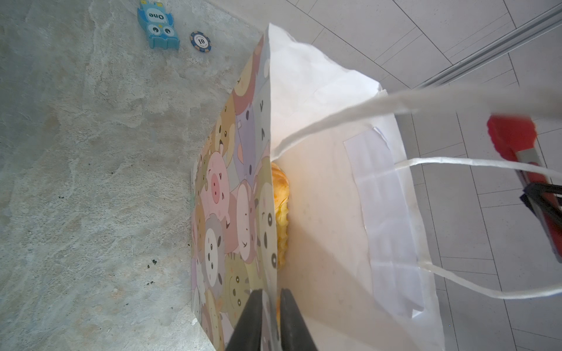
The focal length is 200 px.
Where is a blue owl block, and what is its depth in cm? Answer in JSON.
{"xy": [155, 21], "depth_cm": 33.6}
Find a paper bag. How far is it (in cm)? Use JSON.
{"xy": [354, 278], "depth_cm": 21.6}
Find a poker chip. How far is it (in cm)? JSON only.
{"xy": [200, 39], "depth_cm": 38.1}
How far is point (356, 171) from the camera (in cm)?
22.5
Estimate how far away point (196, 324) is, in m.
0.29
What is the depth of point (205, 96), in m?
0.36
